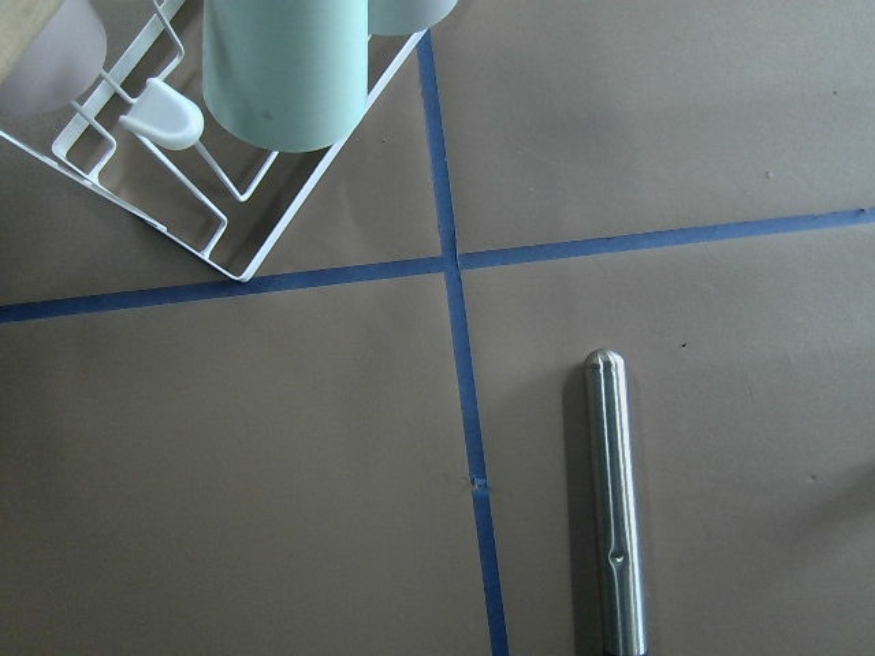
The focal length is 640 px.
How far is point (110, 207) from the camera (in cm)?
37.0
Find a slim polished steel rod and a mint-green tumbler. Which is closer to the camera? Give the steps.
Slim polished steel rod: pixel (610, 504), depth ≈ 36.5 cm
Mint-green tumbler: pixel (286, 70), depth ≈ 25.3 cm
Depths: 25.3 < 36.5
Closer to the camera: mint-green tumbler
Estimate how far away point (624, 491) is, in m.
0.365
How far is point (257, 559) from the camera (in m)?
0.366
